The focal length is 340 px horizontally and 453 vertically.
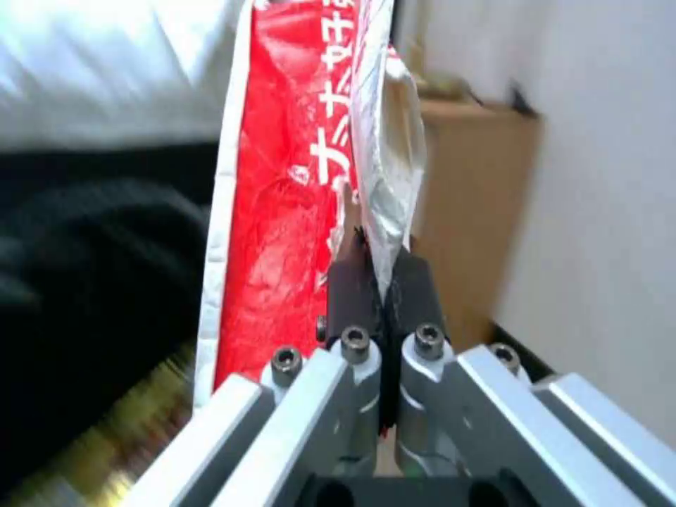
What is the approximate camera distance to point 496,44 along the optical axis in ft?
2.506

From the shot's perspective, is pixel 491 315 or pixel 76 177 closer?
pixel 76 177

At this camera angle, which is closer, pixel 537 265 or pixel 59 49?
pixel 59 49

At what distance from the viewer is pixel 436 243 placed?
68.4 centimetres

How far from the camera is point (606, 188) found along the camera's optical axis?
0.621m

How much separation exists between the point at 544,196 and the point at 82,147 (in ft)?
3.075

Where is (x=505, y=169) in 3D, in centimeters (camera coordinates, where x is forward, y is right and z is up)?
(72.7, 35.5, 13.6)

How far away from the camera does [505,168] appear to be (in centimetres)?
73.0

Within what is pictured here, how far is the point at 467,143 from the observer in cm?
63.4

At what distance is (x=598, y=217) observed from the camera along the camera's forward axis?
0.635m

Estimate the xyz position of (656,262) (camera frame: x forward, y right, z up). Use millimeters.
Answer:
(575, 537, -10)

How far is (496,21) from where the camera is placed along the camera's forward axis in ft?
2.489

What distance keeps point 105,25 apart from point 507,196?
2.742 feet

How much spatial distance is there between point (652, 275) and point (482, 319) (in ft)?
1.155

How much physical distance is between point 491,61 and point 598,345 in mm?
503

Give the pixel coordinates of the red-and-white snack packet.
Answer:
(282, 211)

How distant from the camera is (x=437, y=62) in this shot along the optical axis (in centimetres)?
89.9
